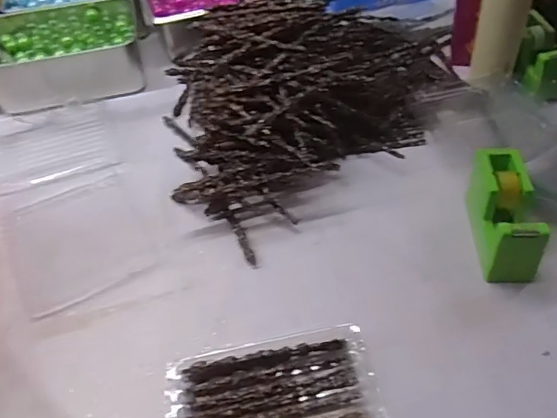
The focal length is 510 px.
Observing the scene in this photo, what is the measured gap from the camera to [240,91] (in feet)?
2.041

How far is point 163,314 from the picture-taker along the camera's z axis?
53.9 centimetres

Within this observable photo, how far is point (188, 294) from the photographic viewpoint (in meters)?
0.553

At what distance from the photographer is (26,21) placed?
0.871 metres

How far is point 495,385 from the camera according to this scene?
47.2 cm

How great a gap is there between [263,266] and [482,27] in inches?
18.32

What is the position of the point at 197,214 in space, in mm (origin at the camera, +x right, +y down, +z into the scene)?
(-99, 6, 639)

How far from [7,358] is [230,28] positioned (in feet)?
1.485

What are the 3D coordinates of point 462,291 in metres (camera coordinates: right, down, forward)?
(0.190, 0.086, 0.526)

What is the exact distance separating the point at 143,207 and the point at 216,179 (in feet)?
0.392

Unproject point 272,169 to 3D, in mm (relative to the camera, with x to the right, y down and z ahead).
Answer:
(-6, -47, 610)

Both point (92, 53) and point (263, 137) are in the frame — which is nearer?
point (263, 137)

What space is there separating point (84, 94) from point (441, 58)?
1.881 feet

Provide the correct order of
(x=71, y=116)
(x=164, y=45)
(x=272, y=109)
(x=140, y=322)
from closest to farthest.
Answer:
(x=140, y=322) → (x=272, y=109) → (x=71, y=116) → (x=164, y=45)

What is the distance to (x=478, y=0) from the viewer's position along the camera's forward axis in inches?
27.39

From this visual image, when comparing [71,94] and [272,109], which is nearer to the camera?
[272,109]

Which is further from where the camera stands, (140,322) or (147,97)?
(147,97)

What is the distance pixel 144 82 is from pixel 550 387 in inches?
27.70

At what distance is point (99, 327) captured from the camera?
1.770ft

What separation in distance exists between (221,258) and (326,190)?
0.159 meters

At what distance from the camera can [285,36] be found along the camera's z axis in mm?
671

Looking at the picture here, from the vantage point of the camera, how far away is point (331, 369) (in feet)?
1.562

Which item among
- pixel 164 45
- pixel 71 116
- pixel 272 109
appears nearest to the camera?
pixel 272 109
